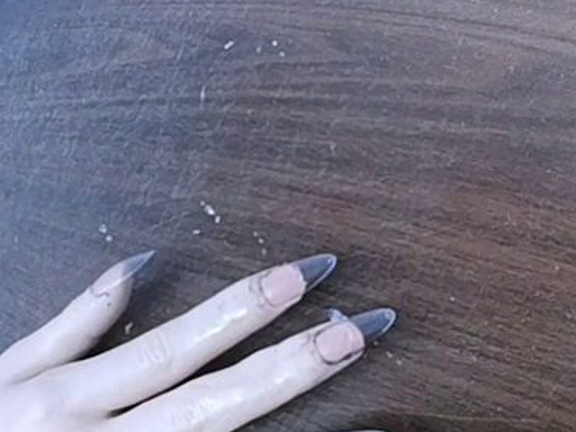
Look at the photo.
From the camera's viewpoint, the farther of pixel (459,407) and pixel (356,235) is pixel (356,235).
The distance from the camera to pixel (63,75) is 25.7 cm.
Of pixel (243,331) and pixel (43,126), the one nearer the lens is pixel (243,331).
